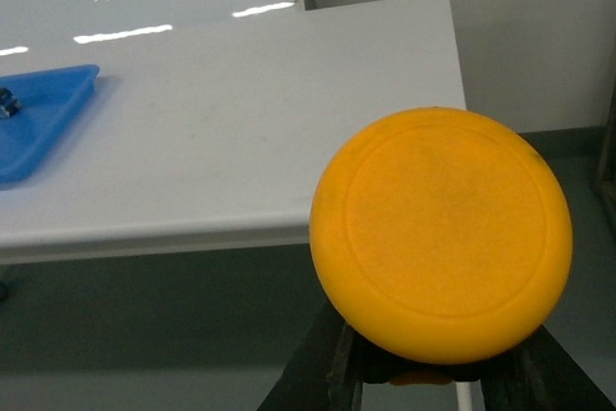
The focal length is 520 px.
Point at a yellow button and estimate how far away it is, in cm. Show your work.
Location: (441, 237)
Opposite edges: (311, 235), (570, 235)
Apparent size = 570 - 311 = 259 px
True size: about 3.7 cm
Depth = focal length * true size / apparent size = 520 * 3.7 / 259 = 7.4 cm
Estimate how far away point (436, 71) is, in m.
0.686
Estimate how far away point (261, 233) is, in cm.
55.6
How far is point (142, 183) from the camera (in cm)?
61.4
